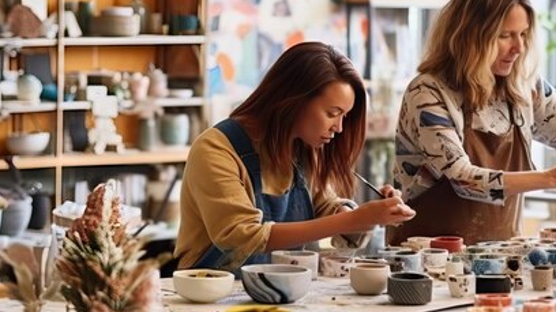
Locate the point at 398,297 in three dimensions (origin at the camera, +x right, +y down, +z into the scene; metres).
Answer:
(0.29, 0.34, 3.83)

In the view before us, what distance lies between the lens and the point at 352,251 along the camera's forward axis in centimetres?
437

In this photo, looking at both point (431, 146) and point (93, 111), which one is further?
point (93, 111)

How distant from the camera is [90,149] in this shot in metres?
8.26

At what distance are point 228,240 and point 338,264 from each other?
31 centimetres

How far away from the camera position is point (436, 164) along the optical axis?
4.96 metres

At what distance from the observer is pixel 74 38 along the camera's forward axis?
26.5 feet

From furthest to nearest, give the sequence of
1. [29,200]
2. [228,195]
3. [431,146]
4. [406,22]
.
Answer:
[406,22] → [29,200] → [431,146] → [228,195]

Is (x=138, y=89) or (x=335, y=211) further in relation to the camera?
(x=138, y=89)

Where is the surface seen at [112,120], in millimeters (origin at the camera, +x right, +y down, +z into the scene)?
(-869, -186, 8424)

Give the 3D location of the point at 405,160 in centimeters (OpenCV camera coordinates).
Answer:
(41, 1, 512)

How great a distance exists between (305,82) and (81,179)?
4274 mm

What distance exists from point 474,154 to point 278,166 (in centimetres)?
98

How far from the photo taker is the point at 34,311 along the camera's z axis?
3.49m

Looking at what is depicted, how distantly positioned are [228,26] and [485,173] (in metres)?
4.35

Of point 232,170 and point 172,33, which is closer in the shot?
point 232,170

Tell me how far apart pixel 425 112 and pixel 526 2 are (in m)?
0.49

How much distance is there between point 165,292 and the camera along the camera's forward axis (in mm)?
4036

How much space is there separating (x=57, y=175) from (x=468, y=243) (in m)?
3.44

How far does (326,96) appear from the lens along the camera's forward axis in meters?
4.32

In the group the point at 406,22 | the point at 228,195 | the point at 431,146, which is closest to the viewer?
the point at 228,195

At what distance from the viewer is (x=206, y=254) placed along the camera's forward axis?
435 centimetres

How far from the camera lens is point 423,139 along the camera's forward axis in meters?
4.98
